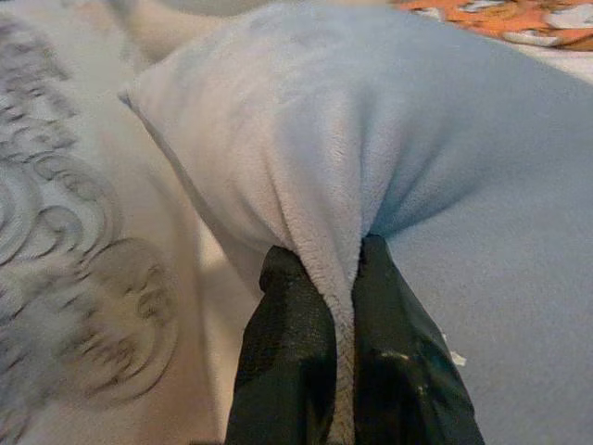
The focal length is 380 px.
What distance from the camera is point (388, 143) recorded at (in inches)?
3.95

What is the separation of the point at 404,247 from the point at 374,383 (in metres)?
0.054

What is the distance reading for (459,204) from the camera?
0.116 meters

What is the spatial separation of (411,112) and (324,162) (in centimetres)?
4.2

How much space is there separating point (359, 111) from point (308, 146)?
2.2 centimetres

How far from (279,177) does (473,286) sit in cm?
6.1

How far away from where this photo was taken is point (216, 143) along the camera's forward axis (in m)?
0.122

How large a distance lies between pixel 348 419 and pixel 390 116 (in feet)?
0.251

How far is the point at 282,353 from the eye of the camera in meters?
0.060

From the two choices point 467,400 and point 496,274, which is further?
point 496,274

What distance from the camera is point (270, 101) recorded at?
0.351ft

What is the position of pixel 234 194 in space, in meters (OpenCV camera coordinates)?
(-0.017, -0.008, 0.102)

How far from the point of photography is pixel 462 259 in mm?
107

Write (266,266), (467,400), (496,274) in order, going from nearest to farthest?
(467,400)
(266,266)
(496,274)

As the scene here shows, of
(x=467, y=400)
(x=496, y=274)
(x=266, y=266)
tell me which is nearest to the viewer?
(x=467, y=400)

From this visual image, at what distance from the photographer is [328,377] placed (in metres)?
0.063

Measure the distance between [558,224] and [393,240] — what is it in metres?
0.051

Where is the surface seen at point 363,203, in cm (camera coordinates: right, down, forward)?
(1.5, -0.5, 8.9)

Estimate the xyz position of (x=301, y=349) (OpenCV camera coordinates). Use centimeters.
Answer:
(0.0, 2.0, 6.1)

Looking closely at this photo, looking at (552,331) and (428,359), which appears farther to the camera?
(552,331)

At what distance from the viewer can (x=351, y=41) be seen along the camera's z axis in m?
0.143

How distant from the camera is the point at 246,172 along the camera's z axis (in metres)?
0.096

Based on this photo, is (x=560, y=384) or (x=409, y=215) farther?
(x=409, y=215)
